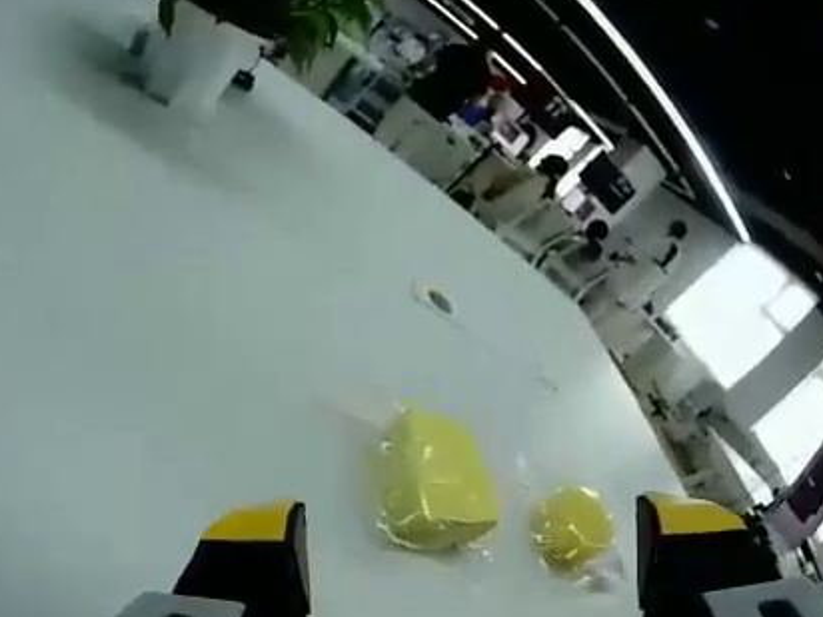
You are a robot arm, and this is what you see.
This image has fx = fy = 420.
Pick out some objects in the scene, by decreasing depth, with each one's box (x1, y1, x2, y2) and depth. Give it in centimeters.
computer monitor: [579, 154, 635, 214]; 362.1 cm
yellow round object: [531, 487, 613, 569]; 33.8 cm
yellow square block: [378, 409, 499, 551]; 25.6 cm

